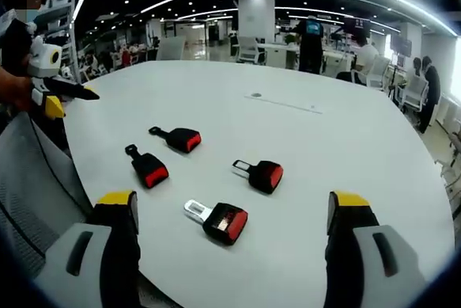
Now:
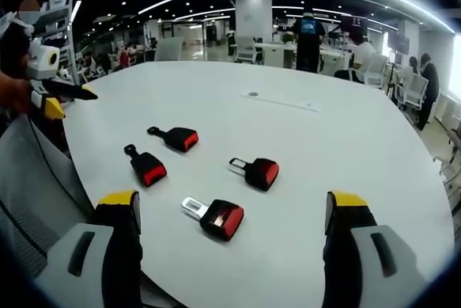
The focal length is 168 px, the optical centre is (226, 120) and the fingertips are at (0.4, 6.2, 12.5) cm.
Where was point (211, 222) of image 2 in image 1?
[214, 226]
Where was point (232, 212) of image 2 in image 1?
[235, 216]
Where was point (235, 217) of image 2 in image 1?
[239, 221]
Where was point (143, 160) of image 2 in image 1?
[145, 161]
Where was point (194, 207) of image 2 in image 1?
[196, 210]
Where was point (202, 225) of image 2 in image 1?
[205, 228]
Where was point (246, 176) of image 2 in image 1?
[250, 178]
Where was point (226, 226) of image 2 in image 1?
[230, 230]
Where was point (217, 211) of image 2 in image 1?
[220, 214]
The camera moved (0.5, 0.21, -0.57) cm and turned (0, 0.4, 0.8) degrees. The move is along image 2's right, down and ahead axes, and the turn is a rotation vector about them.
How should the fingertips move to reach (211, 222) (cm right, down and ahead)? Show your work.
Match in image 1: (214, 226)
Lens distortion: too large to triangulate
Estimated depth ≈ 18.5 cm
Right of the camera ≈ -2.0 cm
Down from the camera ≈ 13.1 cm
From the fingertips = (right, down, depth) - fingertips = (-2.0, 13.1, 18.5) - (0.4, 6.2, 12.5) = (-2.4, 6.9, 6.0) cm
Between the fingers? no
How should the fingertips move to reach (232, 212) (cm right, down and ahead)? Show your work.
Match in image 1: (235, 216)
Lens distortion: too large to triangulate
Estimated depth ≈ 19.7 cm
Right of the camera ≈ 0.7 cm
Down from the camera ≈ 12.1 cm
From the fingertips = (right, down, depth) - fingertips = (0.7, 12.1, 19.7) - (0.4, 6.2, 12.5) = (0.3, 5.9, 7.2) cm
Between the fingers? no
